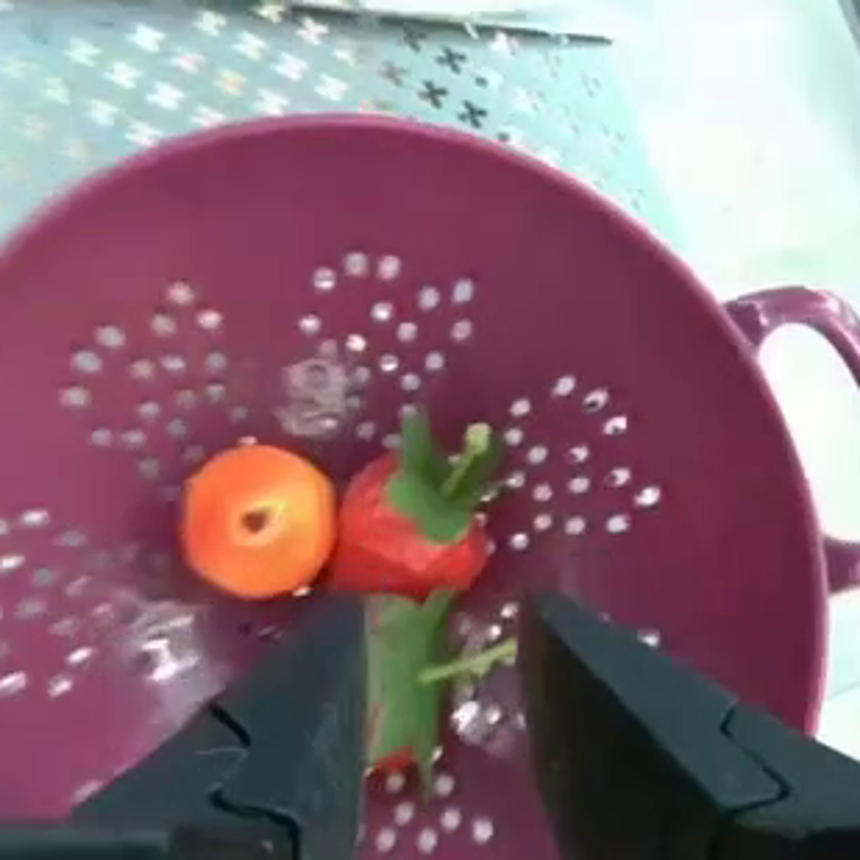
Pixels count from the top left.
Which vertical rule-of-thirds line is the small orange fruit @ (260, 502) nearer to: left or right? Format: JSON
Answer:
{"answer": "left"}
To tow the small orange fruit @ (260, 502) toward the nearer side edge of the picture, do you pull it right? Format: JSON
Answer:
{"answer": "no"}
